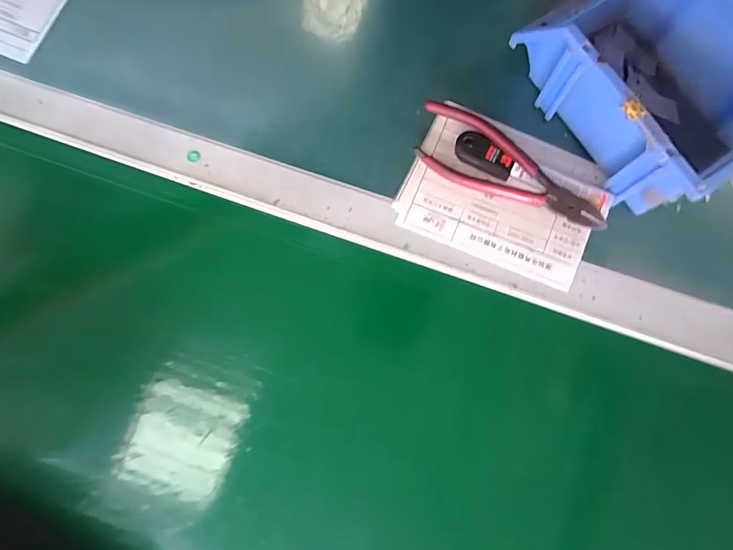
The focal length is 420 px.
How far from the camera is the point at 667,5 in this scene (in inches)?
11.99

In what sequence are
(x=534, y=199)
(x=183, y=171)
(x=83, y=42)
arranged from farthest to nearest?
1. (x=83, y=42)
2. (x=183, y=171)
3. (x=534, y=199)

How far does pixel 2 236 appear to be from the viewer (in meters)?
0.406

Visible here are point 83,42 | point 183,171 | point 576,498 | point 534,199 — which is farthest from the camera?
point 576,498

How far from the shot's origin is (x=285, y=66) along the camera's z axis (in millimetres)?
513

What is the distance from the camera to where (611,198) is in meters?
0.310

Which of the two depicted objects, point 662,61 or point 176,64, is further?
point 176,64

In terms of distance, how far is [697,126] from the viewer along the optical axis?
1.069 ft

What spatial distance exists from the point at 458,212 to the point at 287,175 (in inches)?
5.59

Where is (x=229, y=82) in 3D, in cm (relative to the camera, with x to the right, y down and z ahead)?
(-15.9, -22.7, 50.2)

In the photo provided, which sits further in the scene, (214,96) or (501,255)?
(214,96)

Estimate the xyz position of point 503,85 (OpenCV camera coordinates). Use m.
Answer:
(0.124, -0.171, 0.366)

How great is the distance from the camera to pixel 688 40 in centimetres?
30.8

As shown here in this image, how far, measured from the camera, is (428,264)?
32.9cm

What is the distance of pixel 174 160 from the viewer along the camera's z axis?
0.356 m

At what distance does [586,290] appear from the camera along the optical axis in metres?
0.318

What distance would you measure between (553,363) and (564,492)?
0.187 metres

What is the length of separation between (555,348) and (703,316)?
37.9 cm

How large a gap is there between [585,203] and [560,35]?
0.386ft

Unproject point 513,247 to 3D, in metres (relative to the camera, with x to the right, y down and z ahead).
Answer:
(0.116, -0.022, 0.321)

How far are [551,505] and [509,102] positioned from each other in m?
0.571

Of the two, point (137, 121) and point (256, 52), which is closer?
point (137, 121)

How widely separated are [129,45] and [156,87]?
1.72 inches
